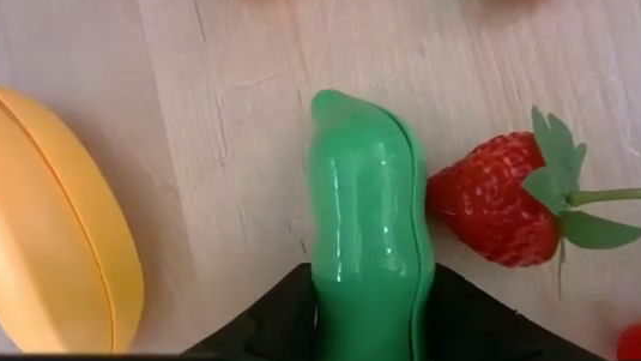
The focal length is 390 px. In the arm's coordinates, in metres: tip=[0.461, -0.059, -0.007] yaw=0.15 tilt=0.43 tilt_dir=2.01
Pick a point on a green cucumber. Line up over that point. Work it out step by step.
Green cucumber: at (367, 247)
Spot straight below the gripper: (370, 281)
Error right in the image ≈ 0.001 m
Error up in the image ≈ 0.010 m
Image right, in the arm's axes = (cos(yaw), sin(yaw)) = (cos(0.15), sin(0.15)) = (0.989, 0.149)
Image up, in the arm's axes = (-sin(yaw), cos(yaw)) = (-0.149, 0.989)
Move = error right · image right + error up · image up = 0.001 · (0.989, 0.149) + 0.010 · (-0.149, 0.989) = (-0.001, 0.010) m
Goal = tip + move = (0.461, -0.059) + (-0.001, 0.010) = (0.460, -0.049) m
Length of the move = √((-0.001)² + 0.010²) = 0.010 m
Lined up to begin with (within 0.02 m)? 0.010 < 0.02, so yes
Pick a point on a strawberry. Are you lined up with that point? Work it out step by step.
Strawberry: at (493, 210)
Spot straight below the gripper: (370, 281)
Error right in the image ≈ 0.027 m
Error up in the image ≈ 0.018 m
Image right, in the arm's axes = (cos(yaw), sin(yaw)) = (cos(0.15), sin(0.15)) = (0.989, 0.149)
Image up, in the arm's axes = (-sin(yaw), cos(yaw)) = (-0.149, 0.989)
Move = error right · image right + error up · image up = 0.027 · (0.989, 0.149) + 0.018 · (-0.149, 0.989) = (0.024, 0.022) m
Goal = tip + move = (0.461, -0.059) + (0.024, 0.022) = (0.485, -0.037) m
Length of the move = √(0.024² + 0.022²) = 0.033 m
Lined up (within 0.02 m)? 0.033 ≥ 0.02, so no
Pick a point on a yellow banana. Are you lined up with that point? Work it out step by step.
Yellow banana: at (44, 222)
Spot straight below the gripper: (370, 281)
Error right in the image ≈ -0.069 m
Error up in the image ≈ 0.017 m
Image right, in the arm's axes = (cos(yaw), sin(yaw)) = (cos(0.15), sin(0.15)) = (0.989, 0.149)
Image up, in the arm's axes = (-sin(yaw), cos(yaw)) = (-0.149, 0.989)
Move = error right · image right + error up · image up = -0.069 · (0.989, 0.149) + 0.017 · (-0.149, 0.989) = (-0.071, 0.007) m
Goal = tip + move = (0.461, -0.059) + (-0.071, 0.007) = (0.390, -0.052) m
Length of the move = √((-0.071)² + 0.007²) = 0.071 m
Lined up (within 0.02 m)? 0.071 ≥ 0.02, so no
